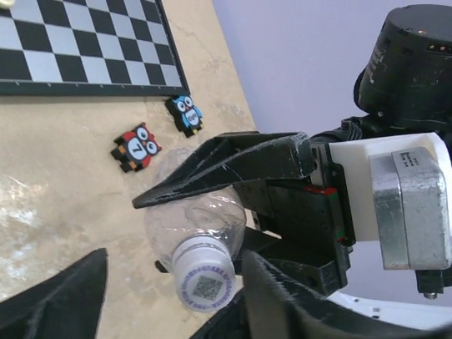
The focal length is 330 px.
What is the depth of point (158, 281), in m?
0.45
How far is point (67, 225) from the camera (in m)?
0.37
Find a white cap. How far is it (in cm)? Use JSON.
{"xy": [201, 263], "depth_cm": 15.4}
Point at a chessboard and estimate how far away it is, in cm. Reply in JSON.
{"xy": [40, 48], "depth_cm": 36.9}
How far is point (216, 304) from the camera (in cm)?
16.0
